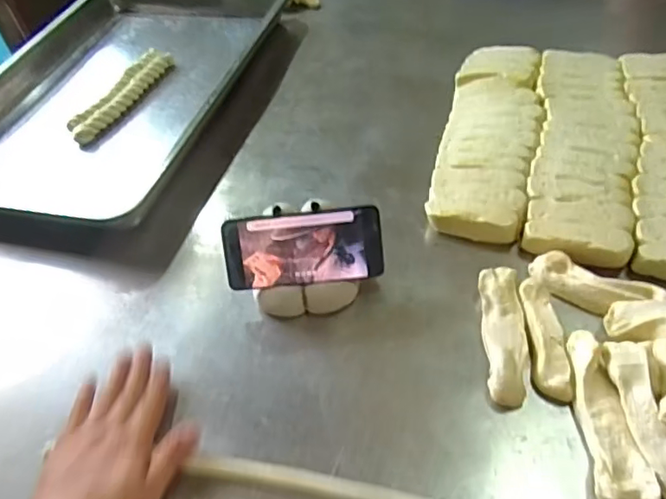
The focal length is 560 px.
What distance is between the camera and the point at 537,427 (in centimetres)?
49.3

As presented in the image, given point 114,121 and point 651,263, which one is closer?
point 651,263

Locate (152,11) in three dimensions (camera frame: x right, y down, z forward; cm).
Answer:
(-37.0, -48.8, 115.2)

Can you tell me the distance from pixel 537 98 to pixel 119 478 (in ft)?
2.10

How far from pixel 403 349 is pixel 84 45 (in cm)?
89.2

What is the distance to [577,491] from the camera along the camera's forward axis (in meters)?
0.45

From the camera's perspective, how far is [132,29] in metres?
1.08

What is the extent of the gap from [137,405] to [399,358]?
0.821ft

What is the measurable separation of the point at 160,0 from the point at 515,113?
32.03 inches

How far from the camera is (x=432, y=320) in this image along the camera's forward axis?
580mm

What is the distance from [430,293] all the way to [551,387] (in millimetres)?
157

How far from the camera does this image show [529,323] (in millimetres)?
537

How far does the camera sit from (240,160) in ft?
2.63

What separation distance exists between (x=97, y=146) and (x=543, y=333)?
702mm

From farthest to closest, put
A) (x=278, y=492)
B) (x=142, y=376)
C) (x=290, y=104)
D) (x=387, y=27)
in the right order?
(x=387, y=27) > (x=290, y=104) > (x=142, y=376) > (x=278, y=492)

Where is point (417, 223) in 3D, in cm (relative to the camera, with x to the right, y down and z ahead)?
(10.1, -3.1, 67.6)

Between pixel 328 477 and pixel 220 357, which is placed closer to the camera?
pixel 328 477

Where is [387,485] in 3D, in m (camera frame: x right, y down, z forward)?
(0.046, 0.198, 0.477)

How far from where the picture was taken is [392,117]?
801 millimetres

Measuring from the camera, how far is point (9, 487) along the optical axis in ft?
1.89

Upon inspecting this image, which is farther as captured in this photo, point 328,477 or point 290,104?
point 290,104

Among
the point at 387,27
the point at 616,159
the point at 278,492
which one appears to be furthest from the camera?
the point at 387,27

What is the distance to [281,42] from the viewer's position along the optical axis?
1.02 meters
